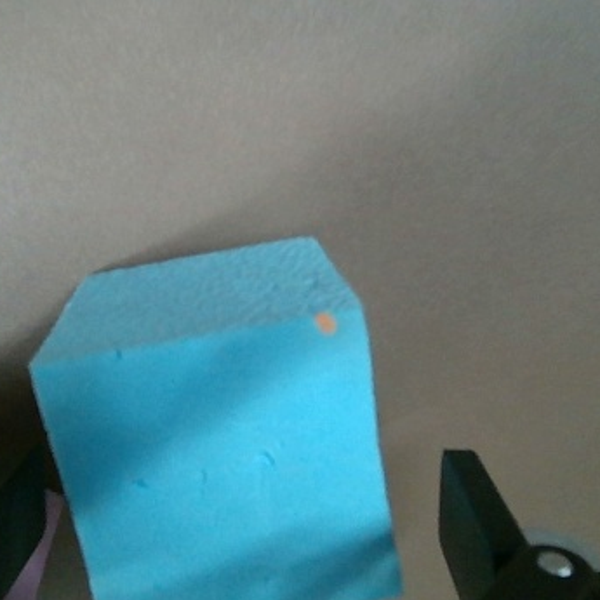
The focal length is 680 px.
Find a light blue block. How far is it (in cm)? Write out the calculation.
Pixel: (204, 381)
Edge pixels: (61, 471), (375, 416)
Span in the image = √((375 - 61)² + (471 - 416)²) = 319 px
Real span ≈ 5.6 cm
Depth = focal length · real span / span in the image = 680 · 5.6 / 319 = 11.9 cm
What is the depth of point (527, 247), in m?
0.184
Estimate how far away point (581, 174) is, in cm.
18.1
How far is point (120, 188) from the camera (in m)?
0.167
